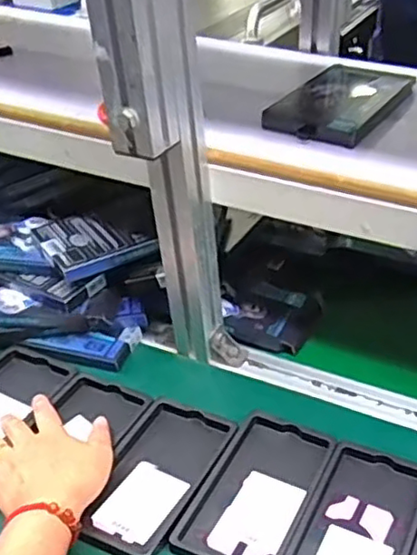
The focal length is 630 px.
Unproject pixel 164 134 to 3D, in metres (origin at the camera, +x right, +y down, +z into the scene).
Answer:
(-0.033, -0.114, 0.535)

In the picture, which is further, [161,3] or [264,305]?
[264,305]

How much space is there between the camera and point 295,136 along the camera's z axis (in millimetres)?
599

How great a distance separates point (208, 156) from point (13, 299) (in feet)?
0.92

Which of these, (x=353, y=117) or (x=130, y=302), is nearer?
(x=353, y=117)

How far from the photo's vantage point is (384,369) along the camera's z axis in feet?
2.13

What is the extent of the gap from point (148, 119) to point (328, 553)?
377mm

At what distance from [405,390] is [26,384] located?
1.301 feet

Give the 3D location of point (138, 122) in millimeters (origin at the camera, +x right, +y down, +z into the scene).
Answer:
(-52, -117, 514)

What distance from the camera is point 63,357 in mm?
698

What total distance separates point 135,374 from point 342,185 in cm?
30.9

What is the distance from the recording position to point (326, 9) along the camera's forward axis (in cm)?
79.5

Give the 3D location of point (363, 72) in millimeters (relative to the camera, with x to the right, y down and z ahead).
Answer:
(172, -225, 707)

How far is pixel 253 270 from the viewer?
0.82 metres

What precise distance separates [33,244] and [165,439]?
0.927 feet

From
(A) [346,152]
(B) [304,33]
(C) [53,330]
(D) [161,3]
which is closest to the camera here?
(D) [161,3]

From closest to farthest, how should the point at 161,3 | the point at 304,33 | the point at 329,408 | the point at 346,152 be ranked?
the point at 161,3 → the point at 346,152 → the point at 329,408 → the point at 304,33

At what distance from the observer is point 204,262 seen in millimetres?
633

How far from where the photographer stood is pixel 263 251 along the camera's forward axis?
816 mm

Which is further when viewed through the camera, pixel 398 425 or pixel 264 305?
pixel 264 305

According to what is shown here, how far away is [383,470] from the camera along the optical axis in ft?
1.80

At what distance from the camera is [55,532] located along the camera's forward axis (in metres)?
0.47

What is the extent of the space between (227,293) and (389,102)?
27.7cm
